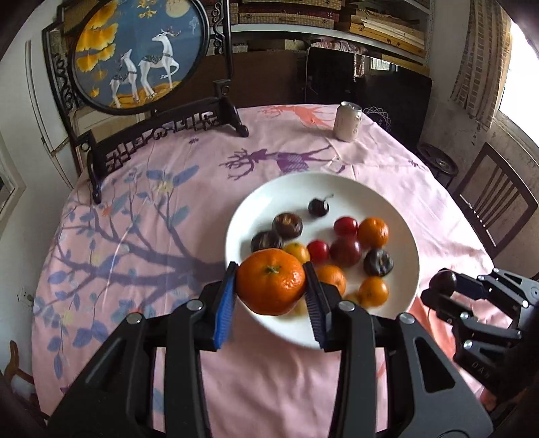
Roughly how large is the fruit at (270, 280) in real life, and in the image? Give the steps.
True size ≈ 3.6 cm
Edges: (246, 305), (294, 257)
Size in pixels = √((294 - 246)² + (305 - 257)²) = 68 px
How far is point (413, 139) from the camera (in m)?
1.204
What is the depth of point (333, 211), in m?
0.304
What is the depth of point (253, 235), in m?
0.269
